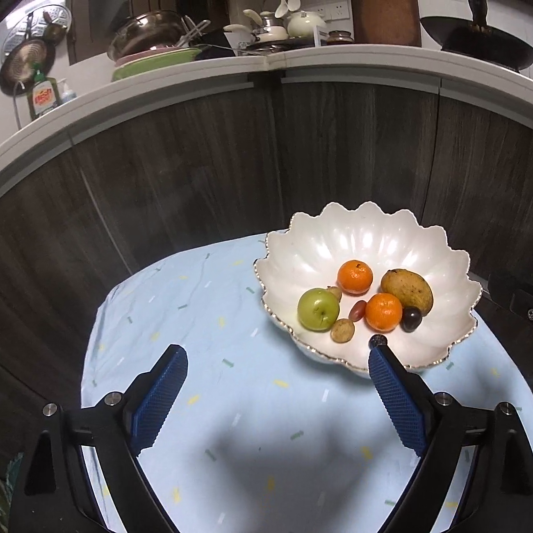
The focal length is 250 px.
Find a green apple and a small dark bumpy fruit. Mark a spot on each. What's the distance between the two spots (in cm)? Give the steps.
Green apple: pixel (318, 308), depth ~ 27.1 cm
Small dark bumpy fruit: pixel (411, 317), depth ~ 26.7 cm
Offset across the image ~ 11.5 cm
Depth offset = 27.1 - 26.7 = 0.4 cm
Distance = sqrt(offset across the image**2 + depth offset**2) = sqrt(11.5**2 + 0.4**2) = 11.5 cm
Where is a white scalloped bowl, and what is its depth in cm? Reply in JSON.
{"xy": [304, 258], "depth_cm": 37.1}
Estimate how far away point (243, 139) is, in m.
0.508
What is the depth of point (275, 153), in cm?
59.4
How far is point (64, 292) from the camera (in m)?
0.353
